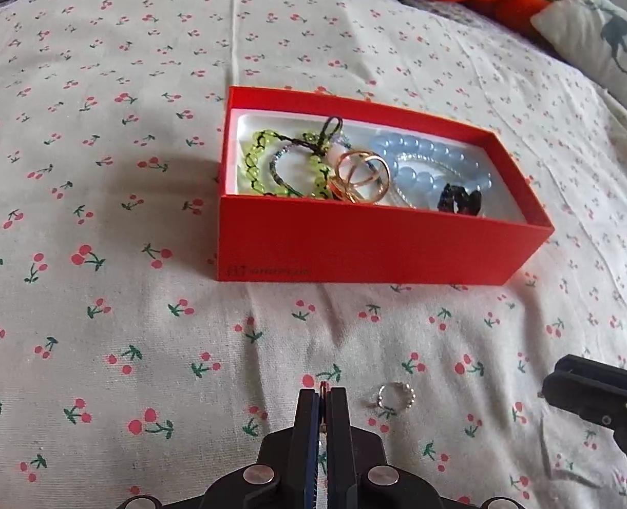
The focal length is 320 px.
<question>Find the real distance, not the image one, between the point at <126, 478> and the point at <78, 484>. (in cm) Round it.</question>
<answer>2</answer>
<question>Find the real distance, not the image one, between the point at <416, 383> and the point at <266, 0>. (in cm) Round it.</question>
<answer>42</answer>
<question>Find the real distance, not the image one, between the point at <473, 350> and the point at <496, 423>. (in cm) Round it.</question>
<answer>4</answer>
